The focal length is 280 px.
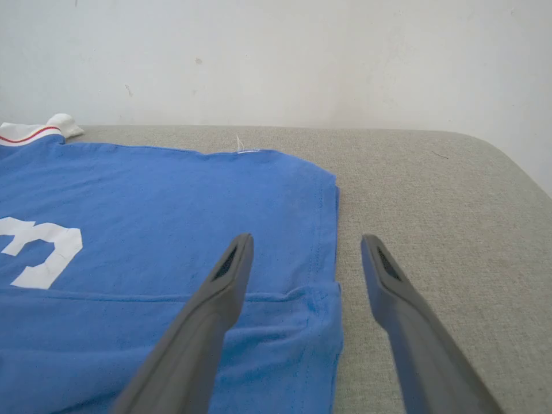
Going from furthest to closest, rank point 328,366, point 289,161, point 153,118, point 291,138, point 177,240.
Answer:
point 153,118, point 291,138, point 289,161, point 177,240, point 328,366

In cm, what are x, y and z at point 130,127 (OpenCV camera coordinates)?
(-18.7, -10.3, 38.5)

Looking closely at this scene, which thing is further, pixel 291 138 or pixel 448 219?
pixel 291 138

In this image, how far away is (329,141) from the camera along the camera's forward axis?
350 millimetres

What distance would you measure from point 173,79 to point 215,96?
0.223 ft

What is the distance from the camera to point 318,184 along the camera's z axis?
10.51 inches

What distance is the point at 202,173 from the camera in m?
0.288

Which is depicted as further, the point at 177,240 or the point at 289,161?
the point at 289,161

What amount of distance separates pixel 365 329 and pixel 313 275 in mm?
49

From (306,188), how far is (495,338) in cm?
18.2

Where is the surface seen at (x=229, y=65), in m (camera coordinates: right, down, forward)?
(-0.073, -0.222, 0.449)

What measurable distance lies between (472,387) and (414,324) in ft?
0.058

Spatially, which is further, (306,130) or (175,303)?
(306,130)

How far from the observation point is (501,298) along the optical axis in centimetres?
18.3

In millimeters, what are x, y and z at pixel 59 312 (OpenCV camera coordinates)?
(-131, 64, 183)

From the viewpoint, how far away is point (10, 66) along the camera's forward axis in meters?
0.472

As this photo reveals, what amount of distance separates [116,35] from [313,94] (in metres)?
0.305

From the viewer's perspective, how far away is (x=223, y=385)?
0.149m

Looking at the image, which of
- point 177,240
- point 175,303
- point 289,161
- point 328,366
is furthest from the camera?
point 289,161

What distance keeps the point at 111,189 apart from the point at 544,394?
0.350m

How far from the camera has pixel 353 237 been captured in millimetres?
222

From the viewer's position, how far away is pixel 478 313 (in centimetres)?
17.6

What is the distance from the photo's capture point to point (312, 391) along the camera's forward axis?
0.146m
